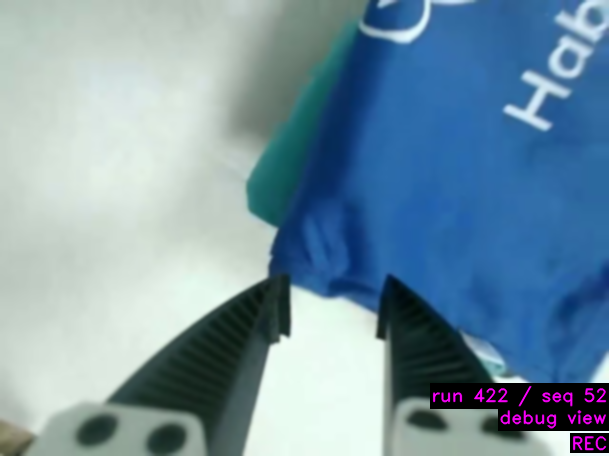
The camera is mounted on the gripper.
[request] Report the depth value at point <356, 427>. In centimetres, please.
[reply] 28.2 centimetres
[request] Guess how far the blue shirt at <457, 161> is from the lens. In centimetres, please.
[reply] 16.2 centimetres
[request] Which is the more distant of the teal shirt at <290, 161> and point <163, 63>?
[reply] point <163, 63>
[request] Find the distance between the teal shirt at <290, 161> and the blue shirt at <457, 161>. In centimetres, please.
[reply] 6.4 centimetres
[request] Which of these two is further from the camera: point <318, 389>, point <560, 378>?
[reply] point <318, 389>
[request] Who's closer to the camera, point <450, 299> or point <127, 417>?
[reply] point <127, 417>
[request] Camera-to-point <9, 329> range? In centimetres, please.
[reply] 23.1 centimetres
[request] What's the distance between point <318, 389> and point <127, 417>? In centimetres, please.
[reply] 20.9 centimetres
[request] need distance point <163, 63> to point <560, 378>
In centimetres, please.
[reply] 23.7 centimetres
